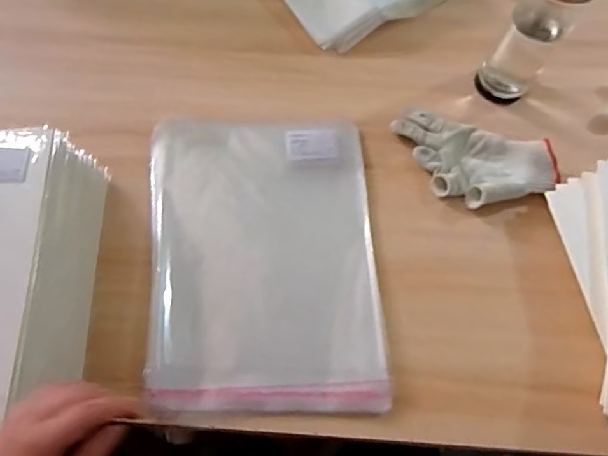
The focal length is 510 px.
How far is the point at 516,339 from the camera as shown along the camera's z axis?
0.56 m

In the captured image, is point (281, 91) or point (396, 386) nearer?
point (396, 386)

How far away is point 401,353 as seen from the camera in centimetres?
54.8

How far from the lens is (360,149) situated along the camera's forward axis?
63.2 cm

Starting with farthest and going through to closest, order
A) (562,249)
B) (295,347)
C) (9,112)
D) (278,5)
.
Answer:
(278,5), (9,112), (562,249), (295,347)

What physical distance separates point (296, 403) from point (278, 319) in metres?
0.09

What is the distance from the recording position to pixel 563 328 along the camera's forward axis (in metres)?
0.56

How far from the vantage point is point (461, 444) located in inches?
20.08

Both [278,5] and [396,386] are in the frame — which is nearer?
[396,386]

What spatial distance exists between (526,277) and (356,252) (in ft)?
0.62

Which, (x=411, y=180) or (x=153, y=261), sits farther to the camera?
(x=411, y=180)

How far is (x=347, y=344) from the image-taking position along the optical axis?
528 mm

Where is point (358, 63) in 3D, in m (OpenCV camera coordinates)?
(0.068, -0.219, 0.704)

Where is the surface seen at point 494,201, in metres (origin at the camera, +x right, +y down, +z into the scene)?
(0.213, -0.029, 0.618)

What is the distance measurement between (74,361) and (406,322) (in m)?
0.34

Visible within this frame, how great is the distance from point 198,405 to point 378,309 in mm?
211

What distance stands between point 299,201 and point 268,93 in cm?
18.0

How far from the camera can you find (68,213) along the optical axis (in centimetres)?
49.0

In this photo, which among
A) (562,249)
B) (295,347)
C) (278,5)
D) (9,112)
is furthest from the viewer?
(278,5)

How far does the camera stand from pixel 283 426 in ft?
1.66

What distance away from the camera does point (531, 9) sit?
626 mm

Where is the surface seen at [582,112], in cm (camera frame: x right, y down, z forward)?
(34.8, -14.5, 70.6)

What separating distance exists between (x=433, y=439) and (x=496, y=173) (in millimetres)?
309
